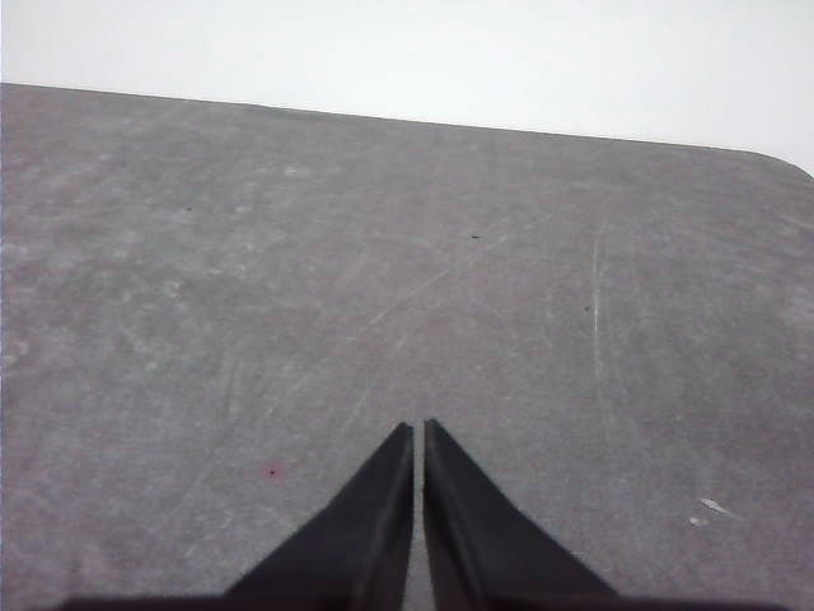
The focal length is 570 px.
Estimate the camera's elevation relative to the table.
about 206 mm
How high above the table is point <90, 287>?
about 0 mm
